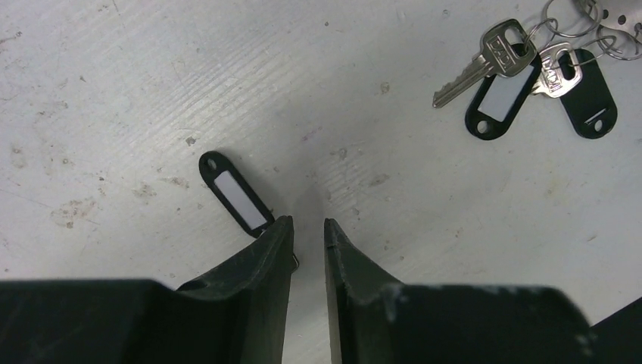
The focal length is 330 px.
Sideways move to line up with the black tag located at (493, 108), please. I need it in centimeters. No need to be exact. Roughly 9 cm right.
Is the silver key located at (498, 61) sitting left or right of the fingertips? That's right.
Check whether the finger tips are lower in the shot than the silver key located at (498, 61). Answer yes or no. Yes.
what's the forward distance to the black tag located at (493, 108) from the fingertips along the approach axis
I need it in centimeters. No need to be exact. Looks like 5 cm.
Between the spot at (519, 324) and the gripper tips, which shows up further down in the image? In the image, the spot at (519, 324) appears further down.
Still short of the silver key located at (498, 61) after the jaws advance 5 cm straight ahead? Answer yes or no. yes
